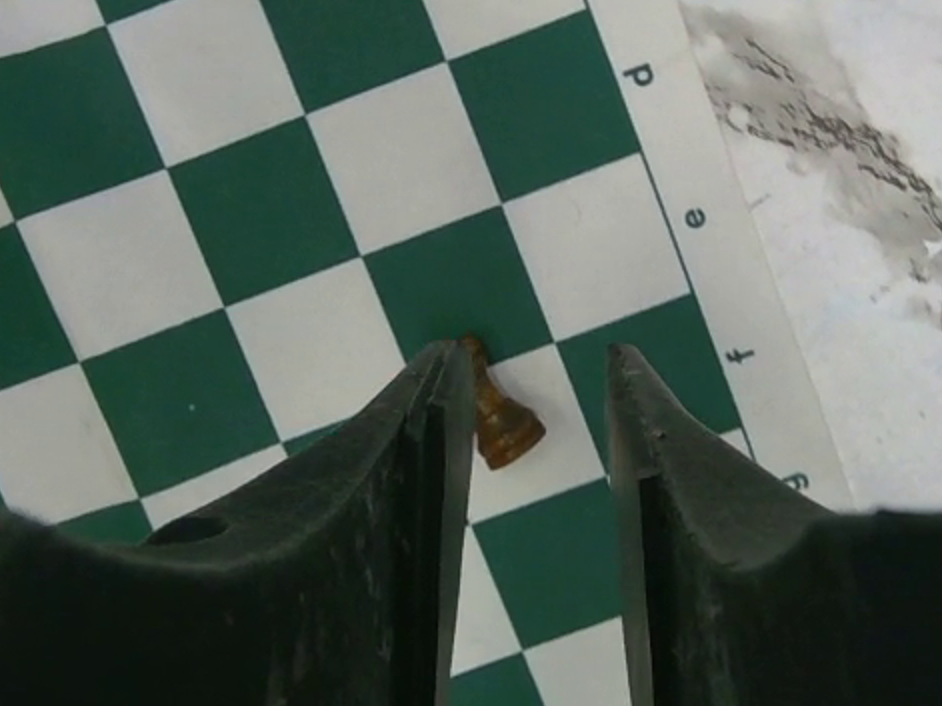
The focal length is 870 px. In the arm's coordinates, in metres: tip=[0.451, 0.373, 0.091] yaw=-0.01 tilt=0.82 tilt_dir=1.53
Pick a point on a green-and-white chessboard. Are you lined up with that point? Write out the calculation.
Green-and-white chessboard: pixel (211, 109)
Where the gripper would land, going straight down: (538, 309)
Gap right in the picture ≈ -0.080 m
Gap up in the picture ≈ 0.051 m
Picture right, in the arm's axes = (cos(yaw), sin(yaw)) = (cos(-0.01), sin(-0.01)) = (1.000, -0.010)
Picture up, in the arm's axes = (-sin(yaw), cos(yaw)) = (0.010, 1.000)
Move = gap right × picture right + gap up × picture up = -0.080 × (1.000, -0.010) + 0.051 × (0.010, 1.000) = (-0.079, 0.052) m
Goal = tip + move = (0.451, 0.373) + (-0.079, 0.052) = (0.372, 0.425) m
Distance to move = √((-0.079)² + 0.052²) = 0.095 m
Lined up (within 0.02 m)? 0.095 ≥ 0.02, so no
